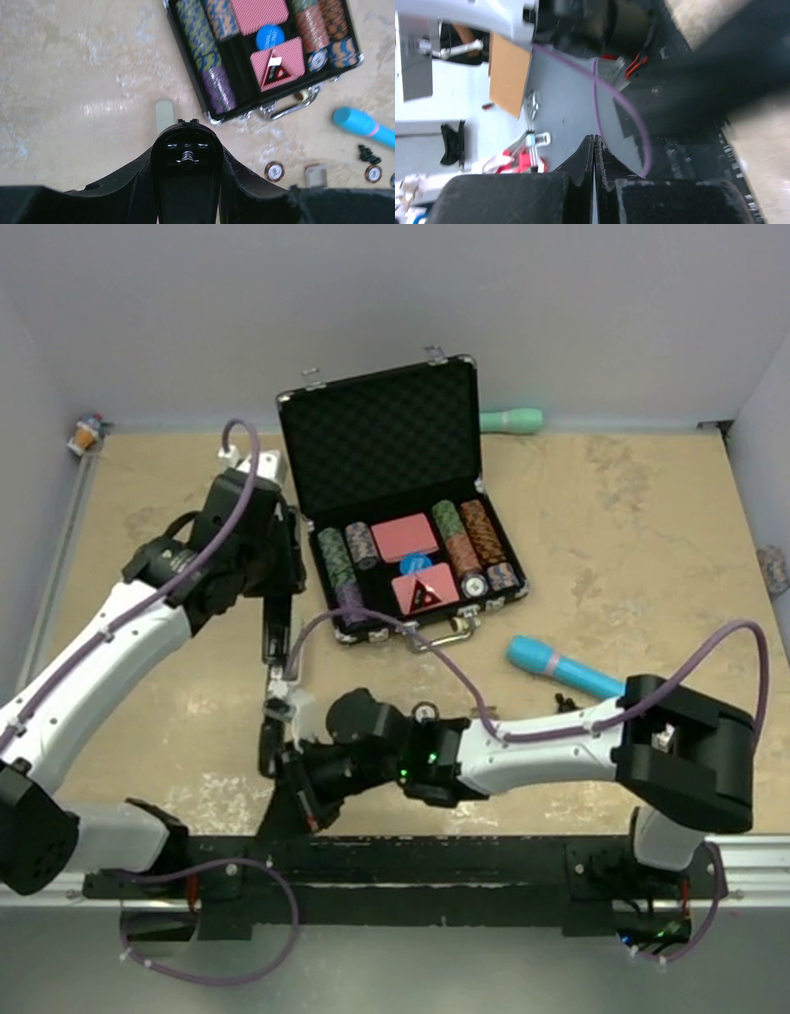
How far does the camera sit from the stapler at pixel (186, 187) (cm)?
12.0
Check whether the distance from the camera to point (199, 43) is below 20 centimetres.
no
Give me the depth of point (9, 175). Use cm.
29.6
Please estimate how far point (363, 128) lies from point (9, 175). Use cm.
58.3
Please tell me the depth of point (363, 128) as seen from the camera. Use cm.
35.3
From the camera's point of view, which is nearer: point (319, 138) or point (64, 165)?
point (64, 165)
